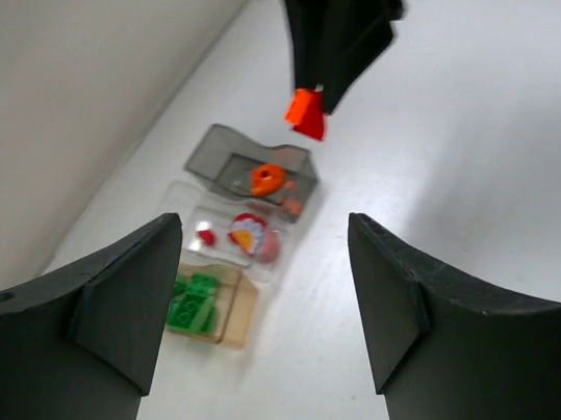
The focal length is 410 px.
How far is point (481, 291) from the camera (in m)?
0.075
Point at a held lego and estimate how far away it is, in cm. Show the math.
Position in the image: (305, 113)
Endpoints: (303, 134), (307, 88)
Size in the image = √((307 - 303)² + (134 - 88)²) = 46 px
Actual size ≈ 3.1 cm
Distance = focal length · actual size / size in the image = 410 · 3.1 / 46 = 27.6 cm
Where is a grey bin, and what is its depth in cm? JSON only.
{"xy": [221, 154], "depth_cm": 59.6}
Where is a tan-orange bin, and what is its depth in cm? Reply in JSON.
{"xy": [236, 313], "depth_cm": 48.3}
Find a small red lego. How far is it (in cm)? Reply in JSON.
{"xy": [206, 235], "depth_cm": 53.3}
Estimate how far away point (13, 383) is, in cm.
6.0
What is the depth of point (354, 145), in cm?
55.3
